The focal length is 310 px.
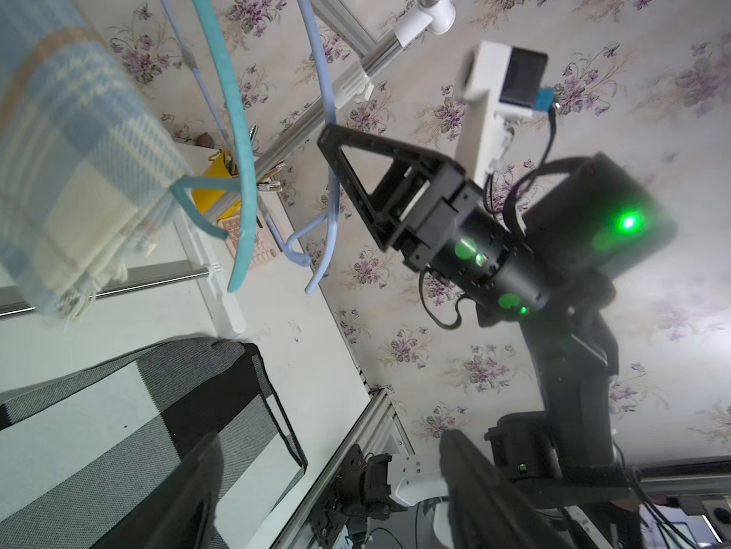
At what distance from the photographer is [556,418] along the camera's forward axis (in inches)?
13.24

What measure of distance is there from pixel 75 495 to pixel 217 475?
38.5cm

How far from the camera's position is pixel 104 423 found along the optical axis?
34.6 cm

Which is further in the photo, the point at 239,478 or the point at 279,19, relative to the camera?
the point at 279,19

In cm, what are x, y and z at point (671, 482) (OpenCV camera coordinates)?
(59.5, 38.2, 66.9)

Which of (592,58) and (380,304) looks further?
(380,304)

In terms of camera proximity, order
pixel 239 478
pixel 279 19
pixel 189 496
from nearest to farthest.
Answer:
1. pixel 189 496
2. pixel 239 478
3. pixel 279 19

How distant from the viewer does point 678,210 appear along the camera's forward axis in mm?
640

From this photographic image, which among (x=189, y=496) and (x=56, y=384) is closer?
(x=189, y=496)

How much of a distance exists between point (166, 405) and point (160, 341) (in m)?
0.088

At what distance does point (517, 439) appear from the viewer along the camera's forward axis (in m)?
0.432

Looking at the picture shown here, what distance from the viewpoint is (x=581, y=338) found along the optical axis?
0.263 m

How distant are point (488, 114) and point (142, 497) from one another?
20.52 inches

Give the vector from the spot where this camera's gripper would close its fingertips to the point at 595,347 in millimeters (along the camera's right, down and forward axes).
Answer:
(195, 7, 176)

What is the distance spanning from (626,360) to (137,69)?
106.2 cm

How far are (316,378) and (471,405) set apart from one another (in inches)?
16.83

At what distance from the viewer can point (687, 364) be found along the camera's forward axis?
67.0 cm

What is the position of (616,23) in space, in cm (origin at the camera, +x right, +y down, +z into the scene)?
(46.8, -44.3, 62.3)

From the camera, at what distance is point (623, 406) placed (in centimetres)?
71.8

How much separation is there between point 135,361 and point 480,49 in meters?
0.504

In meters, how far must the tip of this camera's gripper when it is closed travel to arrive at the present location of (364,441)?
0.740

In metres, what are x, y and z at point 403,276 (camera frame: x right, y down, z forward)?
(0.099, 0.005, 0.858)

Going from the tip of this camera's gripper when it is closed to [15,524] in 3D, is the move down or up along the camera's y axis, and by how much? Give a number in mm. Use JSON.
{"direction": "down", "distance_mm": 176}

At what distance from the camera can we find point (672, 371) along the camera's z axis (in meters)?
0.679

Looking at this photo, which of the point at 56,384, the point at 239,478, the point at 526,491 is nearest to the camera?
the point at 56,384

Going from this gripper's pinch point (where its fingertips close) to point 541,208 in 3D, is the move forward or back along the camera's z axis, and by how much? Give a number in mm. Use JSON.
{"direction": "forward", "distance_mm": 144}

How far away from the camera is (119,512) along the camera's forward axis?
13.04 inches
